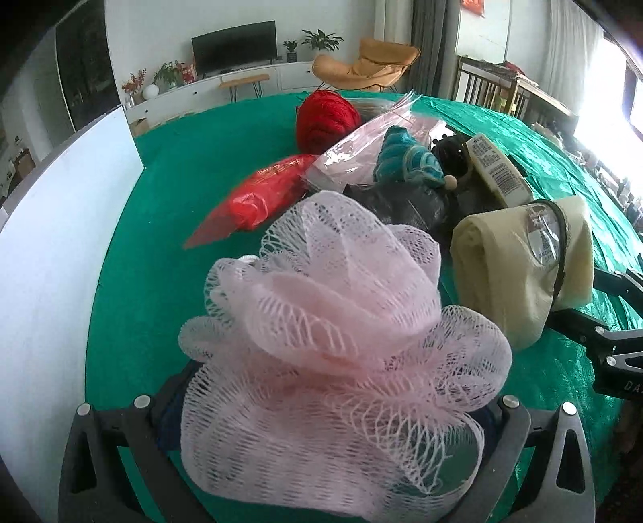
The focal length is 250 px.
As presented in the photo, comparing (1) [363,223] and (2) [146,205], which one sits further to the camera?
(2) [146,205]

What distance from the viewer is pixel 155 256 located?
0.484ft

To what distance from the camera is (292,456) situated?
4.6 cm

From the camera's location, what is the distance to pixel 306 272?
0.07 metres

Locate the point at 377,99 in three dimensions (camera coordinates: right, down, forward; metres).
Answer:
(0.070, -0.228, 0.257)

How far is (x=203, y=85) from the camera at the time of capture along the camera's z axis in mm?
1729

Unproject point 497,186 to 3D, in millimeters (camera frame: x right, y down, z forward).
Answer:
(113, -58, 125)

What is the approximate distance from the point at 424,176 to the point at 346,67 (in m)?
2.10

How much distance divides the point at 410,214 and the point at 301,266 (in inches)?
2.91

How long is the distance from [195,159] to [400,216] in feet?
0.79

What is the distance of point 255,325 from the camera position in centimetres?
6.2

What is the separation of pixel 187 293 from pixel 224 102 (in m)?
2.73

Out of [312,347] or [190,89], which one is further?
[190,89]

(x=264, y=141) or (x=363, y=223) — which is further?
(x=264, y=141)

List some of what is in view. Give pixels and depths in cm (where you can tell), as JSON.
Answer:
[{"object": "pink mesh bath pouf", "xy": [330, 330]}, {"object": "red plastic bag", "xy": [261, 193], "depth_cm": 13.3}, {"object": "pink plastic bag", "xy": [362, 149], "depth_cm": 18.1}, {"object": "white board", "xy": [60, 241]}]

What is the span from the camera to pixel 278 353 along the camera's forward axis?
0.198 ft

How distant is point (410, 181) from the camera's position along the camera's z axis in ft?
0.43

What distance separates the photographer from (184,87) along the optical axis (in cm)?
168.0
